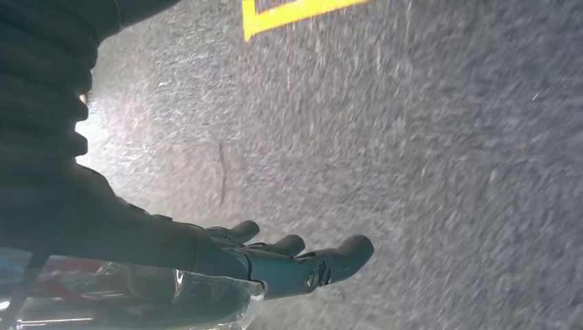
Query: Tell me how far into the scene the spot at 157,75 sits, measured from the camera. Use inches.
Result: 40.4 in
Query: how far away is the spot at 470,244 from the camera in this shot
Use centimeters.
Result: 55.1 cm
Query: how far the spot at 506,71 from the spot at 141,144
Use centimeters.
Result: 117.4 cm
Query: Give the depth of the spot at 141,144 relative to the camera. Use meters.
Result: 1.173 m
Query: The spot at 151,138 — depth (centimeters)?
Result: 112.0 cm
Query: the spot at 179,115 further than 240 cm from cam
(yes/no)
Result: No
